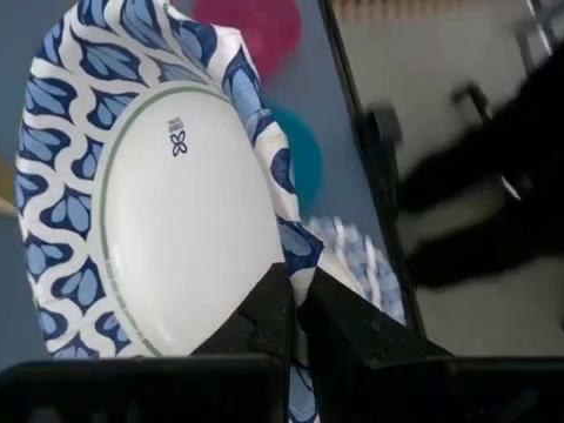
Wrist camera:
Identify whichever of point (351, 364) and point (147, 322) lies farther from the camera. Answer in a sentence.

In terms of distance to the camera, between point (351, 364) and point (147, 322) the larger belongs to point (147, 322).

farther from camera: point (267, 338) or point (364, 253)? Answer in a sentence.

Of point (267, 338) and point (364, 253), the more distant from the viewpoint is point (364, 253).

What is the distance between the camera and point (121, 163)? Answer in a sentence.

Along the camera's viewing axis, point (121, 163) is 16.6 centimetres out.

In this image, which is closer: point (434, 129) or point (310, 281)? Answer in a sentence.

Looking at point (434, 129) and point (310, 281), what sits nearer the lens is point (310, 281).

